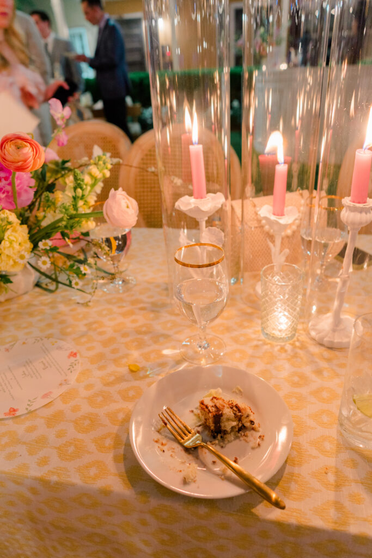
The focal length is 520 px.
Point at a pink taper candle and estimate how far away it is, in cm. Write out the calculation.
Position in the image: (196, 164)
Endpoints: (194, 114), (200, 199)
Size in the image = √((200 - 194)² + (199 - 114)²) = 85 px
Physical size ≈ 13.2 cm
Distance from the camera = focal length × physical size / size in the image = 520 × 13.2 / 85 = 80.8 cm
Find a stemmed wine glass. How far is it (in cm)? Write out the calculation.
Position in the image: (201, 297)
Endpoints: (199, 242), (203, 364)
Size in the image = √((203 - 199)² + (364 - 242)²) = 122 px
Physical size ≈ 16.6 cm
Distance from the camera = focal length × physical size / size in the image = 520 × 16.6 / 122 = 70.8 cm
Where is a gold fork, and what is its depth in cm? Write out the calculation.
Position in the image: (198, 441)
Endpoints: (160, 413), (285, 506)
Size in the image = √((285 - 160)² + (506 - 413)²) = 156 px
Physical size ≈ 18.0 cm
Distance from the camera = focal length × physical size / size in the image = 520 × 18.0 / 156 = 60.0 cm
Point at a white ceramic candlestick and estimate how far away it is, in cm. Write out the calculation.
Position in the image: (278, 234)
Endpoints: (260, 297), (285, 207)
Size in the image = √((285 - 260)² + (297 - 207)²) = 93 px
Physical size ≈ 14.8 cm
Distance from the camera = focal length × physical size / size in the image = 520 × 14.8 / 93 = 82.8 cm
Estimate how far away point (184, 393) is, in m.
0.676
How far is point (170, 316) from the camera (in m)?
0.858
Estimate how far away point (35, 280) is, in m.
0.969
